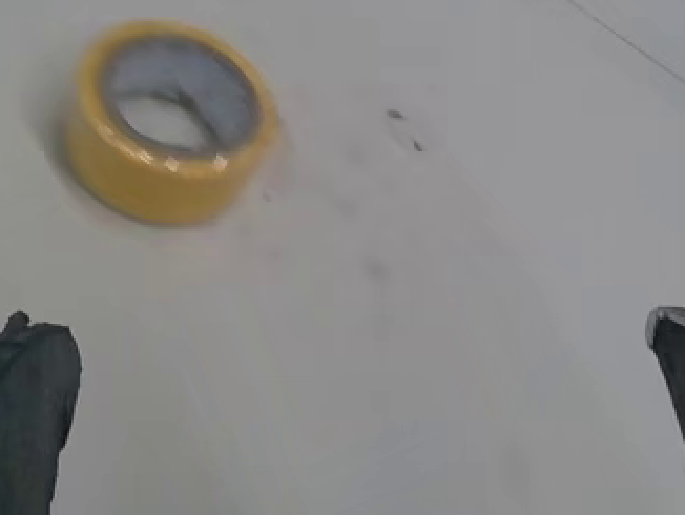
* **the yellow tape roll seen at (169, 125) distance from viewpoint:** 19.0 centimeters
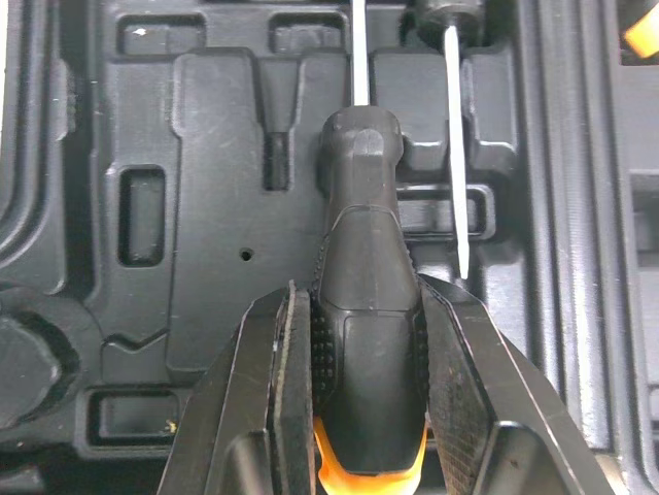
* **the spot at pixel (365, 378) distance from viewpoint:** 7.5 centimeters
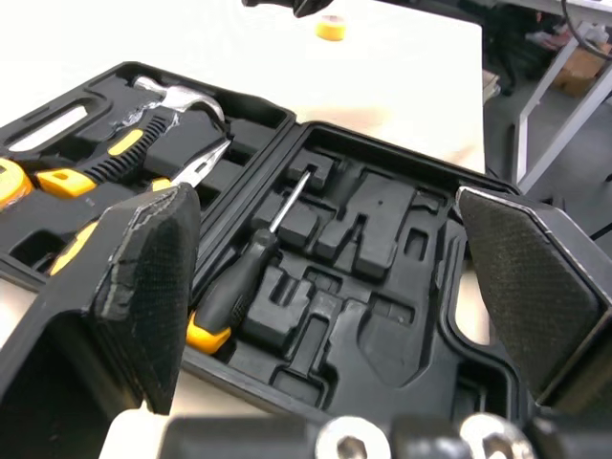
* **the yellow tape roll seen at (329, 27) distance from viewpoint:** 55.4 centimeters
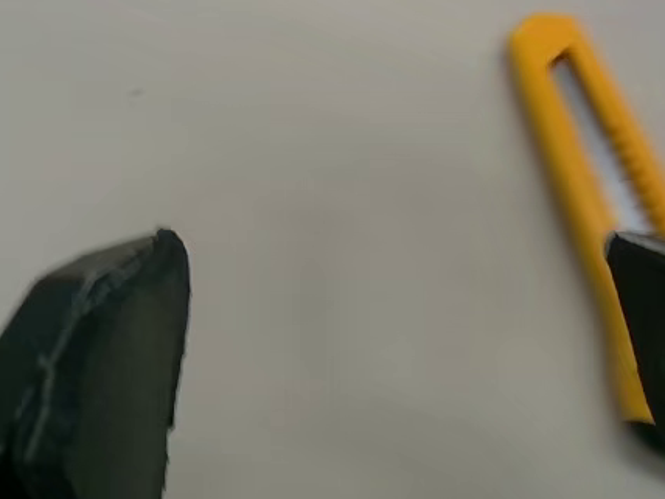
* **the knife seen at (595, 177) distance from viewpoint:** 16.7 centimeters
